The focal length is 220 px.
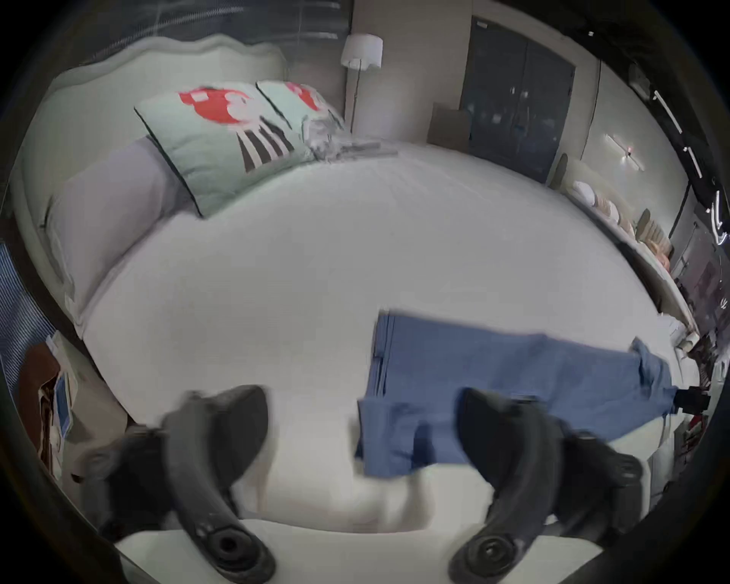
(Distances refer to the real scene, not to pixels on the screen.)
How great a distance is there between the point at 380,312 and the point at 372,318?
1.0 cm

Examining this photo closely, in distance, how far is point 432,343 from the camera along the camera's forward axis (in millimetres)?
185

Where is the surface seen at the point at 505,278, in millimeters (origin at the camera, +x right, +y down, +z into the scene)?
(199, -18, 266)

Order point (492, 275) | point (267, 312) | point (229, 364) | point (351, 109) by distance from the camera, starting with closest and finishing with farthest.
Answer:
point (229, 364)
point (267, 312)
point (492, 275)
point (351, 109)

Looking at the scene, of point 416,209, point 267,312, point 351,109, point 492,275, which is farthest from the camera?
point 351,109

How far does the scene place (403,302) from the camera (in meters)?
0.224

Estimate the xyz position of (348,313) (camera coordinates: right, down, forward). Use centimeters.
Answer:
(-1.7, 2.1, 21.1)

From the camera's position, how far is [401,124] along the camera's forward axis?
6.747 feet

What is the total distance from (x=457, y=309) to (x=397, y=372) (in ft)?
0.340

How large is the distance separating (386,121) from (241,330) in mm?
2815

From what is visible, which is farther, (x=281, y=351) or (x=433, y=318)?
(x=433, y=318)

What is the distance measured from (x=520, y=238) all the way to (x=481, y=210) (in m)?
0.112

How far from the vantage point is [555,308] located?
0.236 metres

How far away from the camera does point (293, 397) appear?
0.499 feet

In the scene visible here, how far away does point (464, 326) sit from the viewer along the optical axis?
0.201 metres

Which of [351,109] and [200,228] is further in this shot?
[351,109]

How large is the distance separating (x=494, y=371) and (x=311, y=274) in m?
0.215

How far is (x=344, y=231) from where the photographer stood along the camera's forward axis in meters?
0.306

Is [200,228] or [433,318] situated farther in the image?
[200,228]

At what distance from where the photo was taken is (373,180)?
1.549 feet

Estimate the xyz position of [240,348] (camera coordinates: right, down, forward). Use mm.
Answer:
(-115, 53, 173)

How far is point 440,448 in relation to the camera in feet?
0.371

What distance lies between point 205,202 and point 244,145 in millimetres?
158
